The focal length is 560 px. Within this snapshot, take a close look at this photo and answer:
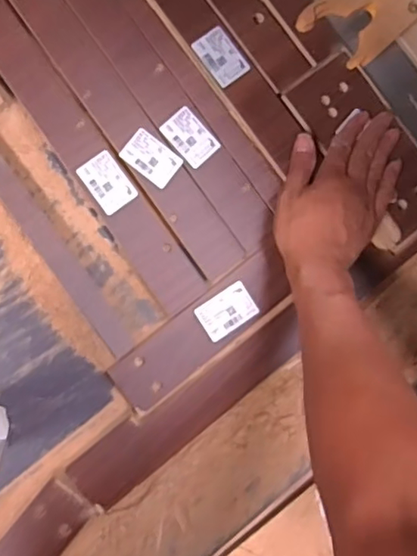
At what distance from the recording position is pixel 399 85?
0.726 m

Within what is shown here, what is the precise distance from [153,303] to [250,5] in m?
0.353

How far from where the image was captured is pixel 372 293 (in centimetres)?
65.1

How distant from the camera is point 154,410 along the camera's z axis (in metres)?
0.606

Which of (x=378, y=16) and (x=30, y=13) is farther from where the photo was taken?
(x=30, y=13)

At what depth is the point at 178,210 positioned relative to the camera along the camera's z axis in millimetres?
612

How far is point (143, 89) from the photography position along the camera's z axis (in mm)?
597

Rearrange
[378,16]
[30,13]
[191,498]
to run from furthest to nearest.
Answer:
[191,498]
[30,13]
[378,16]

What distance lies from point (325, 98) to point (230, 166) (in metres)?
0.135

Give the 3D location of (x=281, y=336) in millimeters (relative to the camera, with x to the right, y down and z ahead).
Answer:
(78, 61, 633)

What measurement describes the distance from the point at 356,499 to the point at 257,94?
0.420 m

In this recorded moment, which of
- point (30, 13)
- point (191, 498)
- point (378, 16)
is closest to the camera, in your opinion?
point (378, 16)

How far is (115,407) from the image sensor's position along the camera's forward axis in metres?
0.607

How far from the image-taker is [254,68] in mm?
617

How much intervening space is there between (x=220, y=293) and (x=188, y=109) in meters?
0.206

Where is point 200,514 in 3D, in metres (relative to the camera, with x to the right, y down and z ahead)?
(-0.011, 0.250, 0.638)

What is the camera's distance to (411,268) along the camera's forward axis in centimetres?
66.4

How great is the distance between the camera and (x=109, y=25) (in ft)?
1.923

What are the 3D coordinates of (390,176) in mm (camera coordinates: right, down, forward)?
(202, -115, 640)

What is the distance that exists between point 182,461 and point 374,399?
0.888ft

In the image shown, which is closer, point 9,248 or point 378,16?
point 378,16

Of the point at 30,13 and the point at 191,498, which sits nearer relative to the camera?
the point at 30,13
